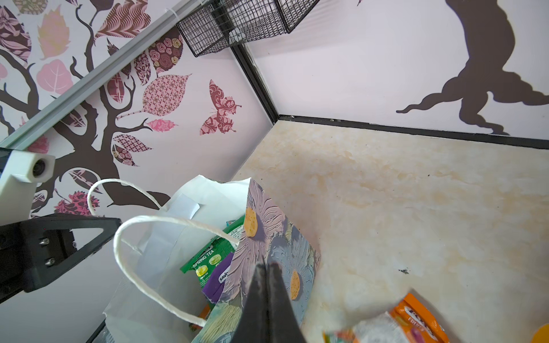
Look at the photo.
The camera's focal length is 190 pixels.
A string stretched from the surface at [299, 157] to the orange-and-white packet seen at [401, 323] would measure 0.410 m.
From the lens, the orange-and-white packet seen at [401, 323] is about 0.276 m away.
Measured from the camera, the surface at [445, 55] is 0.367 m away.
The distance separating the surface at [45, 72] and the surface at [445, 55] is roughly 0.814 m.
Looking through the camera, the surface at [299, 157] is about 0.602 m away.
